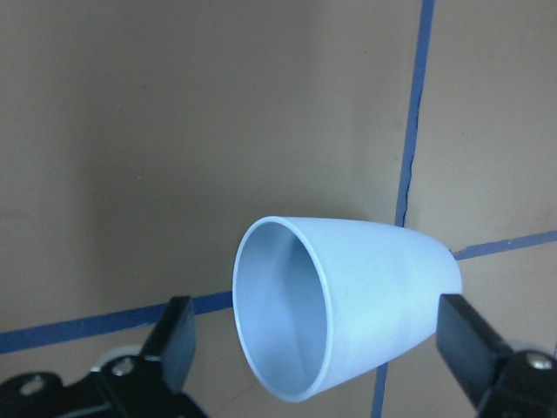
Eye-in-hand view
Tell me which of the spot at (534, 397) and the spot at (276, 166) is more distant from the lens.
the spot at (276, 166)
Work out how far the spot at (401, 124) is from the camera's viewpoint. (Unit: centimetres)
24.6 cm
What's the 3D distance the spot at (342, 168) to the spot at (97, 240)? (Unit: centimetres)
13.2 cm
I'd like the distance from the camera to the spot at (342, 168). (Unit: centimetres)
23.3 cm
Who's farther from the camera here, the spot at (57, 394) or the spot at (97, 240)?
the spot at (97, 240)
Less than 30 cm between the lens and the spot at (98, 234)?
yes
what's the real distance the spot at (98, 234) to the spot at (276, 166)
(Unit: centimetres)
9.0 cm
